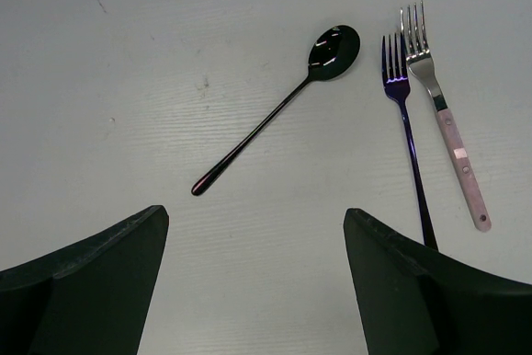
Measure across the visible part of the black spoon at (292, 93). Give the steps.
True size ≈ 20.8 cm
Opposite edges: (192, 194), (355, 31)
Apparent size = √((355 - 192)² + (194 - 31)²) = 231 px
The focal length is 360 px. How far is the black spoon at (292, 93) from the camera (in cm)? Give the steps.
Depth = focal length × true size / apparent size = 360 × 20.8 / 231 = 32.4 cm
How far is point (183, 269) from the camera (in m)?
0.330
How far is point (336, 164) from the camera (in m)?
0.331
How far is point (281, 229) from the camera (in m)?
0.329
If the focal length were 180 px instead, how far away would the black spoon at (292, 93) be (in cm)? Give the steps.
Depth = focal length × true size / apparent size = 180 × 20.8 / 231 = 16.2 cm
